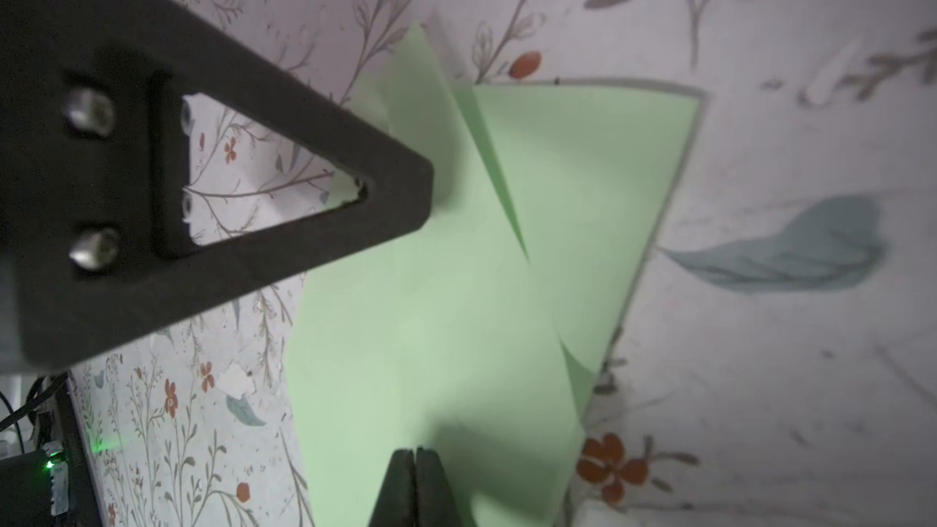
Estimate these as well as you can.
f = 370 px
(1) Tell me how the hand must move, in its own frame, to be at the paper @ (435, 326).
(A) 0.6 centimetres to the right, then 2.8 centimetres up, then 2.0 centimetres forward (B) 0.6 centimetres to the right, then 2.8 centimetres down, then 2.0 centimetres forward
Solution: A
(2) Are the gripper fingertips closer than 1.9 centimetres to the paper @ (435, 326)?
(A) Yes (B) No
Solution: B
